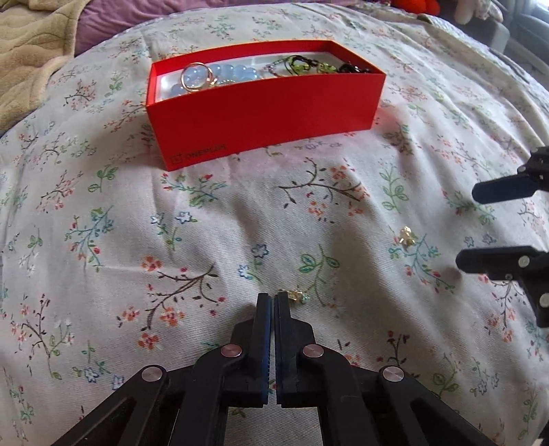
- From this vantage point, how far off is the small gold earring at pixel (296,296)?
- About 12.6 cm
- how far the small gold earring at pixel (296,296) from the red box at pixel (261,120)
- About 12.0 cm
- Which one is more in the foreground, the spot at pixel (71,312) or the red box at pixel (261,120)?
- The spot at pixel (71,312)
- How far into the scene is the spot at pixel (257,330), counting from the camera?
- About 8.5 cm
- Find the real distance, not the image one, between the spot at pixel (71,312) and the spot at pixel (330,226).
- About 16.8 cm
